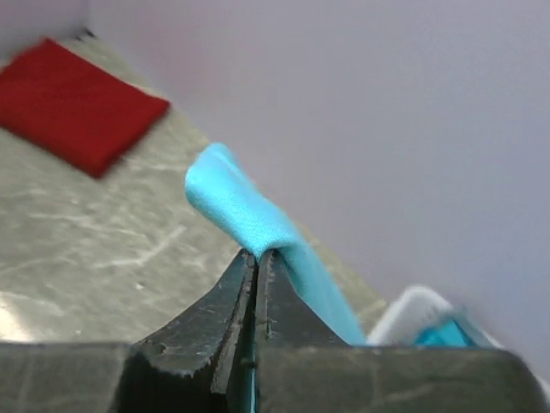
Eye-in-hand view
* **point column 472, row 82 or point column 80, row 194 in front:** Point column 472, row 82.
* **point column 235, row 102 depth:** 82.9 cm.
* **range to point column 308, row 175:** 79.8 cm.
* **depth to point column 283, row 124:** 78.2 cm.
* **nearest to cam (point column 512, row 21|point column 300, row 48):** Point column 512, row 21.
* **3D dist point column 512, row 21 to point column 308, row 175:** 38.2 cm.
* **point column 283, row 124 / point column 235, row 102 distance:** 10.5 cm.
